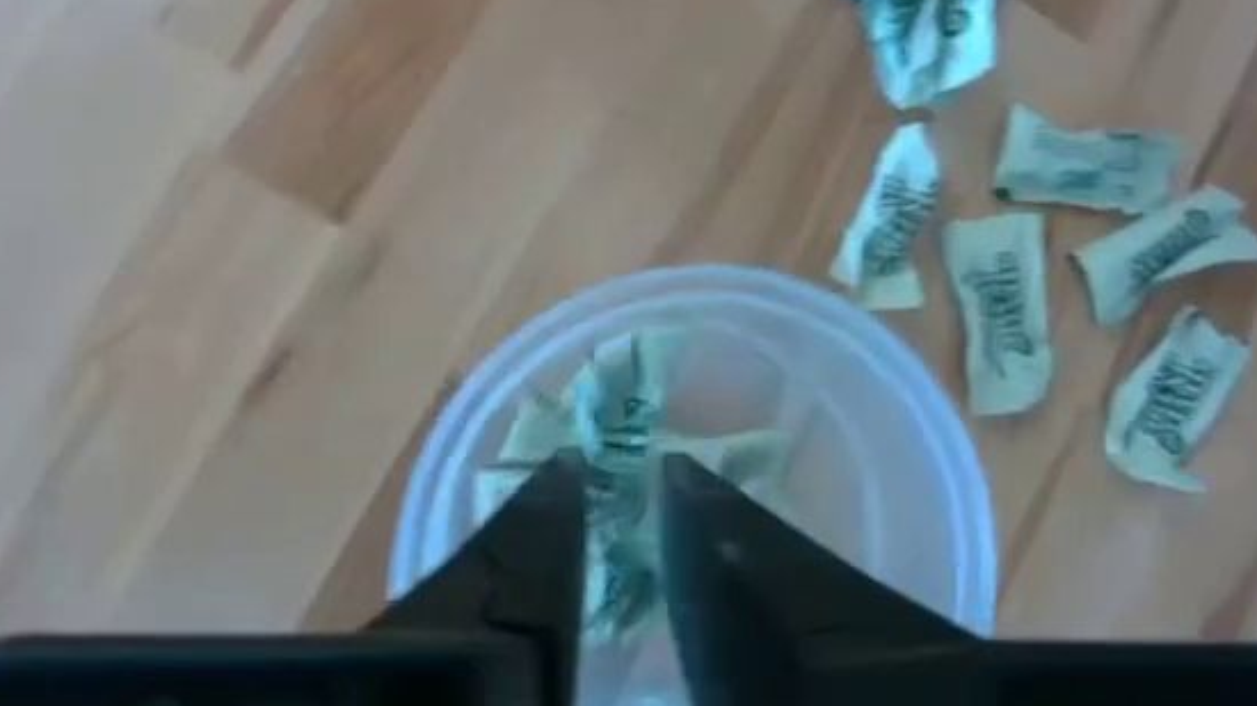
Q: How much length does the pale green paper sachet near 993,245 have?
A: 6.0 centimeters.
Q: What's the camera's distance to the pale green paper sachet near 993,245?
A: 22.6 centimeters.
